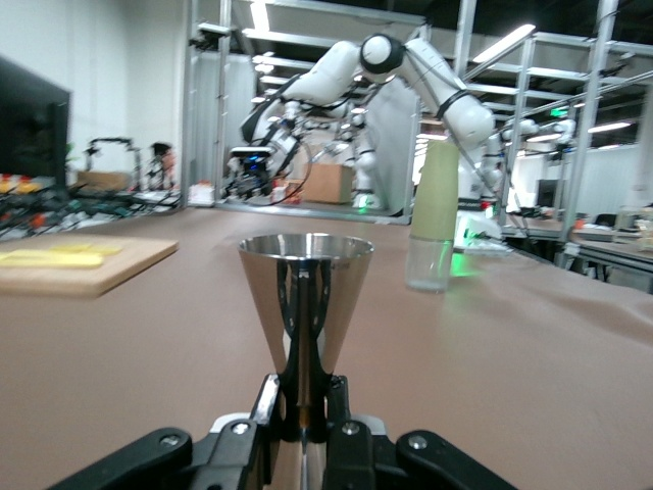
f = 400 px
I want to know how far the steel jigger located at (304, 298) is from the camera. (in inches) Around 4.5 in.
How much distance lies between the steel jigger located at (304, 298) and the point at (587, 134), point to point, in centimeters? About 203.9 cm, straight-line.
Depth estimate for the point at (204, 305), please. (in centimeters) 47.1 cm from the camera.
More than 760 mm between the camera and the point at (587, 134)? yes
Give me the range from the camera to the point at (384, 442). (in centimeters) Estimated at 11.8 cm.
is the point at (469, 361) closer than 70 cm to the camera yes
